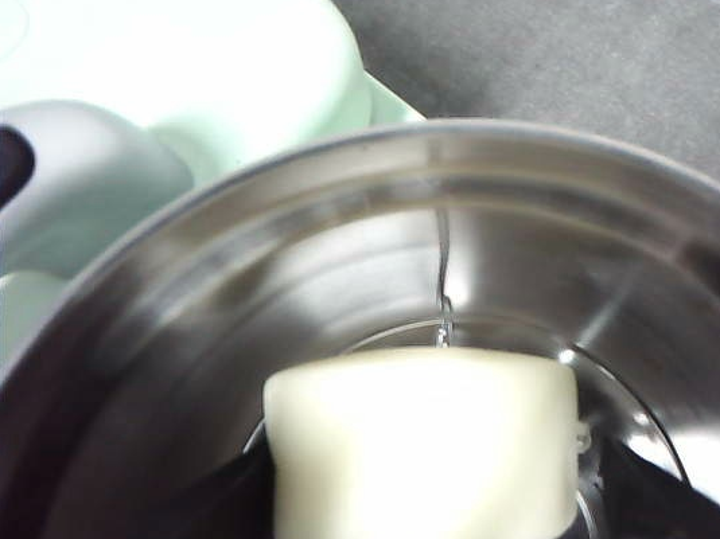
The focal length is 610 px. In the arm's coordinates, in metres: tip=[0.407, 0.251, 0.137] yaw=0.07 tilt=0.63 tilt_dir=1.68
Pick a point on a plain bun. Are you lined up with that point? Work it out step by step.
Plain bun: at (421, 450)
Where the gripper would land if it went straight down: (443, 459)
Error right in the picture ≈ -0.003 m
Error up in the picture ≈ 0.000 m
Picture right, in the arm's axes = (cos(yaw), sin(yaw)) = (cos(0.07), sin(0.07)) = (0.998, 0.070)
Picture up, in the arm's axes = (-sin(yaw), cos(yaw)) = (-0.070, 0.998)
Move = error right · picture right + error up · picture up = -0.003 · (0.998, 0.070) + 0.000 · (-0.070, 0.998) = (-0.003, 0.000) m
Target = tip + move = (0.407, 0.251) + (-0.003, 0.000) = (0.404, 0.251) m
Length of the move = √((-0.003)² + 0.000²) = 0.003 m
Lined up (within 0.02 m)? 0.003 < 0.02, so yes
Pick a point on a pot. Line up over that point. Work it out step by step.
Pot: at (536, 222)
Where the gripper would land if it went straight down: (443, 459)
Error right in the picture ≈ 0.016 m
Error up in the picture ≈ 0.039 m
Picture right, in the arm's axes = (cos(yaw), sin(yaw)) = (cos(0.07), sin(0.07)) = (0.998, 0.070)
Picture up, in the arm's axes = (-sin(yaw), cos(yaw)) = (-0.070, 0.998)
Move = error right · picture right + error up · picture up = 0.016 · (0.998, 0.070) + 0.039 · (-0.070, 0.998) = (0.013, 0.040) m
Target = tip + move = (0.407, 0.251) + (0.013, 0.040) = (0.420, 0.291) m
Length of the move = √(0.013² + 0.040²) = 0.042 m
Already lined up (within 0.02 m)? 0.042 ≥ 0.02, so no
